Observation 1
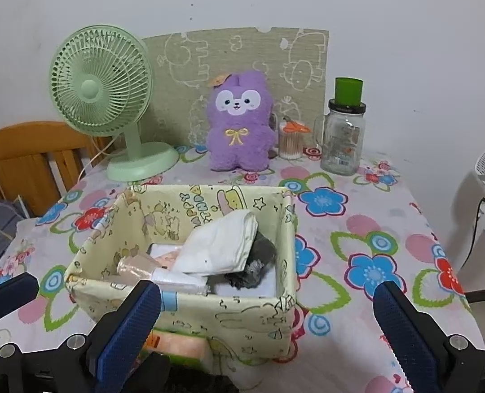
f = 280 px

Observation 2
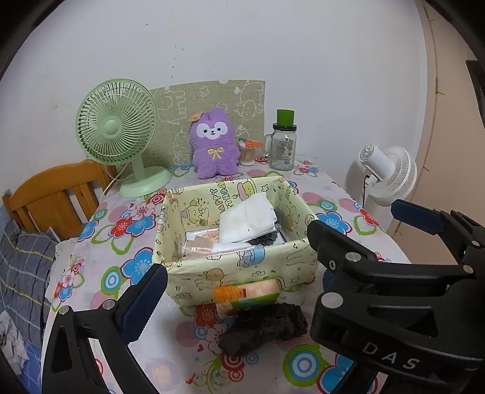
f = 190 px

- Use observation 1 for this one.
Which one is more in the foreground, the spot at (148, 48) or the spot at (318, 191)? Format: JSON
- {"value": "spot at (318, 191)"}
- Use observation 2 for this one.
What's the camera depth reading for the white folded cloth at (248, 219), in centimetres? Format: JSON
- {"value_cm": 26.5}
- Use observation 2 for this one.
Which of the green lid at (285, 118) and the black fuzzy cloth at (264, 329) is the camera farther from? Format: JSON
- {"value": "green lid"}
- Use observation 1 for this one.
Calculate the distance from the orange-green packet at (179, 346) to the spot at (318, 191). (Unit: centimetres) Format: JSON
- {"value_cm": 36.0}
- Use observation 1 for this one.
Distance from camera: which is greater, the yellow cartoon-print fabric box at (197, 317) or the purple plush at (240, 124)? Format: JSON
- {"value": "purple plush"}
